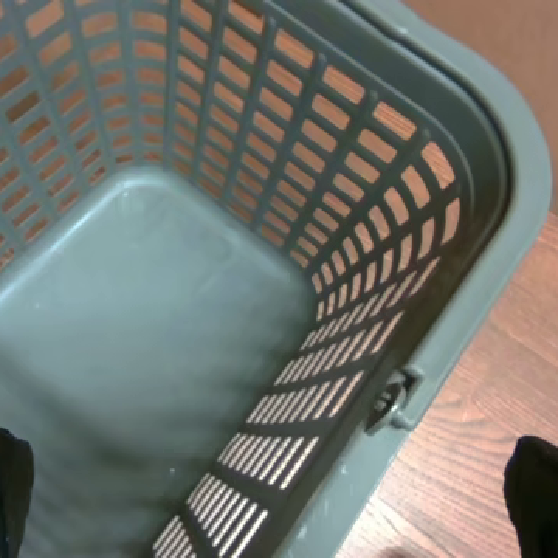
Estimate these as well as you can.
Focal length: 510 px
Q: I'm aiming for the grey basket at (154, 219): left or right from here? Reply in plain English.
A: The grey basket at (154, 219) is positioned to the gripper's left.
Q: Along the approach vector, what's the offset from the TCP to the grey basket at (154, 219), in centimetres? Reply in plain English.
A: Projected onto the approach axis, the distance from the fingertips to the grey basket at (154, 219) comes to 37.6 cm.
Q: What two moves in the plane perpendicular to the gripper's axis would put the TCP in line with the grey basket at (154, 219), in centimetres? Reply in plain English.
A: To center the grey basket at (154, 219) on the tool axis, the gripper moves 10.2 cm left and 8.4 cm down.
